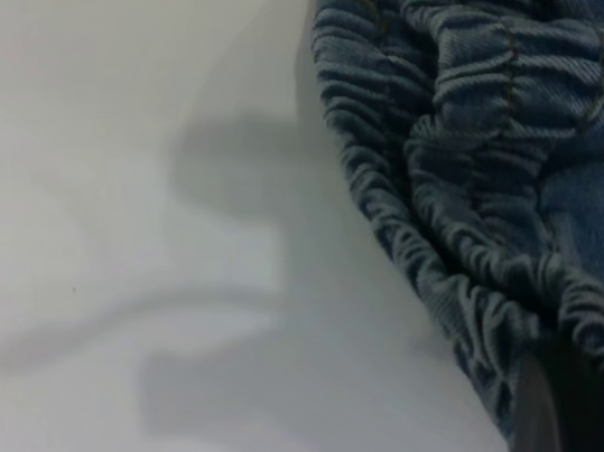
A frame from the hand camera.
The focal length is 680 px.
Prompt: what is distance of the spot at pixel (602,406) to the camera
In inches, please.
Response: around 3.9 inches

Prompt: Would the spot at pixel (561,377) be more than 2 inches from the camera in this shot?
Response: yes

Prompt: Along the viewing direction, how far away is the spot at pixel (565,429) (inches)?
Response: around 3.7 inches

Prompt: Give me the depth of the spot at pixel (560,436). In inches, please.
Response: around 3.6 inches

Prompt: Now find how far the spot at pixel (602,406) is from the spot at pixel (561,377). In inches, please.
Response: around 0.4 inches

